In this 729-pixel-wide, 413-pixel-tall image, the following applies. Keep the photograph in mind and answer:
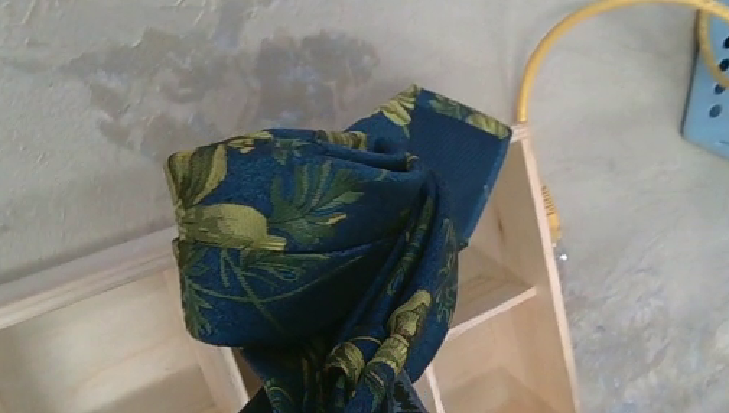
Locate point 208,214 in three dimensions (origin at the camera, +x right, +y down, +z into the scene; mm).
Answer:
(-28, 2, 112)

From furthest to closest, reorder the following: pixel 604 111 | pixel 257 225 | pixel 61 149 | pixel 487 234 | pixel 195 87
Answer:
pixel 604 111, pixel 487 234, pixel 195 87, pixel 61 149, pixel 257 225

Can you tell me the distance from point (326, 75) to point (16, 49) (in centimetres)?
12.1

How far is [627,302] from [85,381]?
316mm

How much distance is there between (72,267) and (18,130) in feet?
0.173

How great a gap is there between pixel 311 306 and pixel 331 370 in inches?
0.49

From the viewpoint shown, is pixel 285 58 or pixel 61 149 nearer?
pixel 61 149

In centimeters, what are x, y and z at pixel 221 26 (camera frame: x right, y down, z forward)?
(-5.8, -7.3, 26.2)

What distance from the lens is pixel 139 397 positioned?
0.247 m

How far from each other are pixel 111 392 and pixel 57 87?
0.388ft

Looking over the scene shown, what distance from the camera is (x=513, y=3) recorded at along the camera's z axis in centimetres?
33.6

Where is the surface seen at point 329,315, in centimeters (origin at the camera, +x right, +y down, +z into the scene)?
(-0.7, 2.1, 11.7)

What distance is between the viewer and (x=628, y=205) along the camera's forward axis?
0.386 meters

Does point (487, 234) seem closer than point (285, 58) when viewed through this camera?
No

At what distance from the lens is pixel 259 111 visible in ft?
0.886

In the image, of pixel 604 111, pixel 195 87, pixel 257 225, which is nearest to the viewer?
pixel 257 225

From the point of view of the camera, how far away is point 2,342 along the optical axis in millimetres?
224

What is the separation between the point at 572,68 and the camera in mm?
358

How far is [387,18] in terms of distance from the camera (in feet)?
0.983

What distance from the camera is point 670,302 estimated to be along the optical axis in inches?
16.18

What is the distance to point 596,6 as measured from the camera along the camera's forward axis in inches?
13.71

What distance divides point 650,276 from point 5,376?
0.364 metres

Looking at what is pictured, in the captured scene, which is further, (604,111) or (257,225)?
(604,111)
